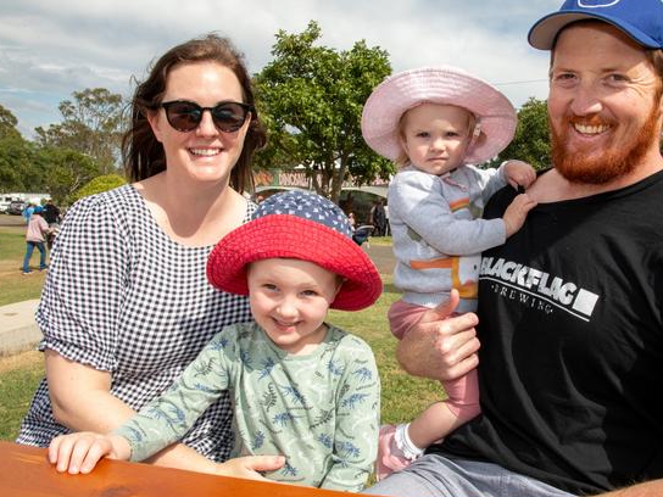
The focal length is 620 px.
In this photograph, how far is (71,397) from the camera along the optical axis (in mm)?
2157

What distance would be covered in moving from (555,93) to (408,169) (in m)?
0.69

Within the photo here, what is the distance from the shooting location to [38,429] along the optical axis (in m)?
2.42

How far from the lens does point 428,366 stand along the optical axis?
2.30 meters

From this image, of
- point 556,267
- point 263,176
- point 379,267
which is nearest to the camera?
point 556,267

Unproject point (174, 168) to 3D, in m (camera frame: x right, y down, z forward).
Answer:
(-0.63, -0.32, 2.51)

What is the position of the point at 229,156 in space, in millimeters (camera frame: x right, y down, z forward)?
(-417, -378, 2551)

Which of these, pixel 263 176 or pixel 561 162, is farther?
pixel 263 176

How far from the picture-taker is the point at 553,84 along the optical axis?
2.25m

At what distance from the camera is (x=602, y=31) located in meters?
2.10

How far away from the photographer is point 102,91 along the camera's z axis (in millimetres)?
63998

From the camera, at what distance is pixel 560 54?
222 cm

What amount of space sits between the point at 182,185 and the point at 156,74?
0.49m

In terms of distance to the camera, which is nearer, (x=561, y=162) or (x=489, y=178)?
(x=561, y=162)

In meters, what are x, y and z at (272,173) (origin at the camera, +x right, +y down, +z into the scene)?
(-4.38, -5.56, 46.12)

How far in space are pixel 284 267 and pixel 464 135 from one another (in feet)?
3.73

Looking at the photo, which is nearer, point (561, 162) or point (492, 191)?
point (561, 162)

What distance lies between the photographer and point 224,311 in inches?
96.3

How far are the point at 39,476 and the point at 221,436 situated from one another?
4.15 feet

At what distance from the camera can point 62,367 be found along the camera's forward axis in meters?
2.19

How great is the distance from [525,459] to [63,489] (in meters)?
1.45

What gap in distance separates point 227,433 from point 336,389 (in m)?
0.61

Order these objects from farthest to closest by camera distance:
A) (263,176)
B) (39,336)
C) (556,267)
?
(263,176) → (39,336) → (556,267)
